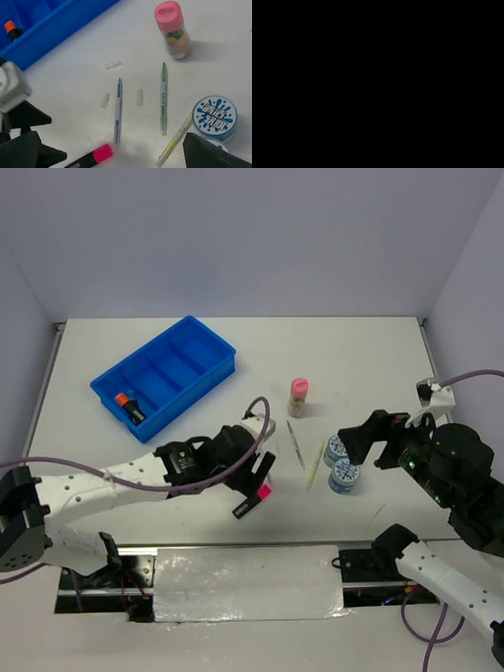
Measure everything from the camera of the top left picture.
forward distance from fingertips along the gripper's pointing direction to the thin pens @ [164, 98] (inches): 9.3
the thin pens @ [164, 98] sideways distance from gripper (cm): 8.7 to the right
